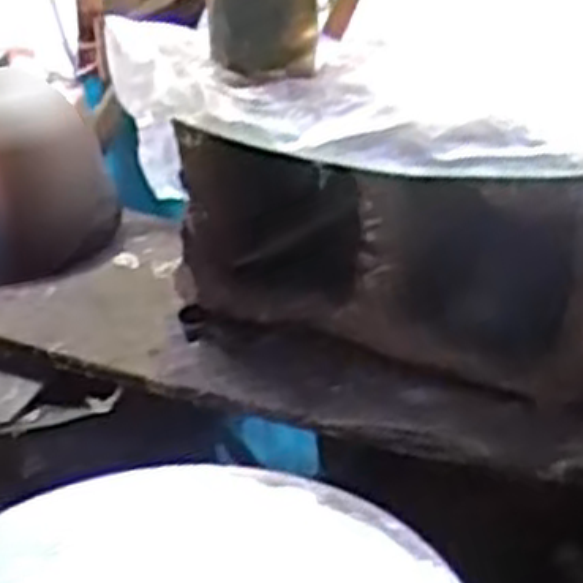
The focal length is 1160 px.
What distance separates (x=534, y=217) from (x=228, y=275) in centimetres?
27.0

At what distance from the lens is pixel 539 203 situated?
0.866 metres

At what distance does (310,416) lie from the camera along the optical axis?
0.909m

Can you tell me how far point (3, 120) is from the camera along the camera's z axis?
3.793ft

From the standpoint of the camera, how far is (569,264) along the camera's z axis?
885 mm

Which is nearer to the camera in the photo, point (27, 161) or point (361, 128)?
point (361, 128)

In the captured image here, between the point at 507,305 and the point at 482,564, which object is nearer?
the point at 507,305

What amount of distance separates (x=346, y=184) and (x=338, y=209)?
0.027 m

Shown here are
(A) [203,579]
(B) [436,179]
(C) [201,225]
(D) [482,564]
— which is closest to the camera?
(A) [203,579]

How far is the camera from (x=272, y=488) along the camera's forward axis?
0.812m

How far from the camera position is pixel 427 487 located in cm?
118.8

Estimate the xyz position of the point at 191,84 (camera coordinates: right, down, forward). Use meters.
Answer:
(-0.079, -0.163, 0.932)

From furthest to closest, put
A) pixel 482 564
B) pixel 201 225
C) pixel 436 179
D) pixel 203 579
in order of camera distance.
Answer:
pixel 482 564 > pixel 201 225 > pixel 436 179 > pixel 203 579

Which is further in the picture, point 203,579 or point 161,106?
point 161,106

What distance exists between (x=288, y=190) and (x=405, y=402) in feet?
0.635

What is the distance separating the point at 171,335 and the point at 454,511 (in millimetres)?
353

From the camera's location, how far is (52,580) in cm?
74.0

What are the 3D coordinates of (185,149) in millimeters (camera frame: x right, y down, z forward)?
(-91, -121, 1004)

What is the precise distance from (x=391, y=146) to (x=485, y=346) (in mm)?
182

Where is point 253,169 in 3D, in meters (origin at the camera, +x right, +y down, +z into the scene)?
(-0.030, -0.094, 0.907)

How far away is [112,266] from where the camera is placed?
1162 millimetres

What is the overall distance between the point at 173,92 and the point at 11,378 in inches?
11.25

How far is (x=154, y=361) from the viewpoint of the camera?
1017mm
